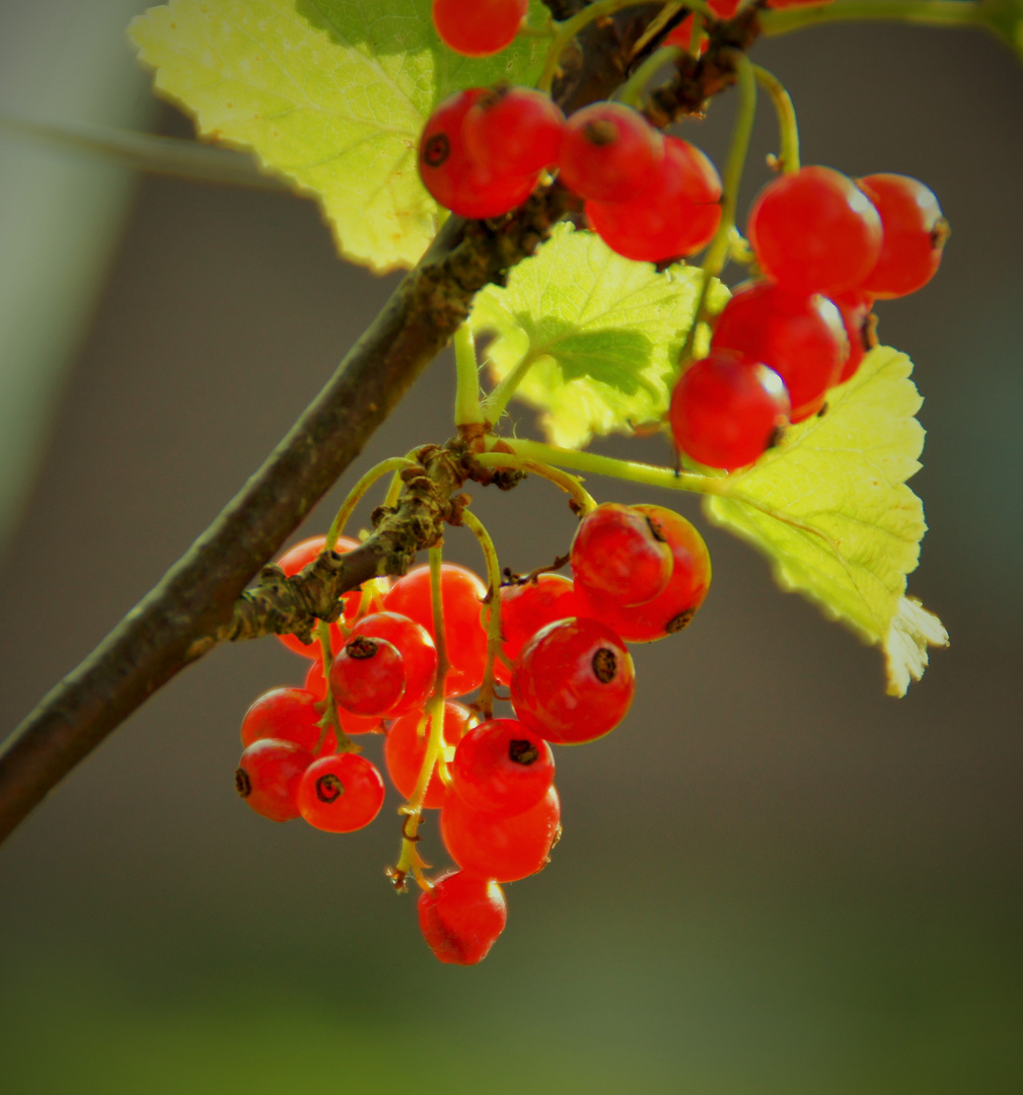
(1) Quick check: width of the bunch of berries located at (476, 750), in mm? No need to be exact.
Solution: 37 mm
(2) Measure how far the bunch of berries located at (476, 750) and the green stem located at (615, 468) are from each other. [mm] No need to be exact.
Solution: 25 mm
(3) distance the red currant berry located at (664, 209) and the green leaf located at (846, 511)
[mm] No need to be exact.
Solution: 37 mm
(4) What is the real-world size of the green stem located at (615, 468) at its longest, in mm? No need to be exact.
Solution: 20 mm
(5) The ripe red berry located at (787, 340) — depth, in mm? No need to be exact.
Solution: 91 mm
